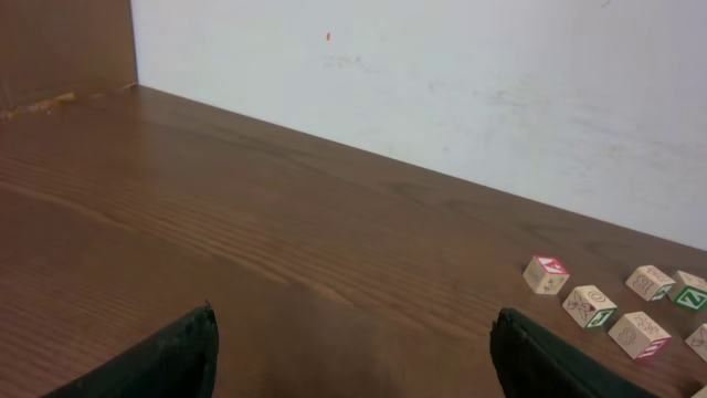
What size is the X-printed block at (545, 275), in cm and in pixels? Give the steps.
Real span ≈ 4.1 cm
Opposite edges: (531, 261), (559, 289)
Apparent span = √((559 − 531)² + (289 − 261)²) = 40 px
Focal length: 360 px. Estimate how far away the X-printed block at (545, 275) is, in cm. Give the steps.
Distance from the camera = focal length × real span ÷ apparent span = 360 × 4.1 ÷ 40 = 36.9 cm
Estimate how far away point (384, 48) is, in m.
0.53
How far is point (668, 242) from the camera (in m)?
0.57
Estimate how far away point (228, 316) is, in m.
0.29
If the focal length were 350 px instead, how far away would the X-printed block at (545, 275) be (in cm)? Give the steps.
Distance from the camera = focal length × real span ÷ apparent span = 350 × 4.1 ÷ 40 = 35.9 cm
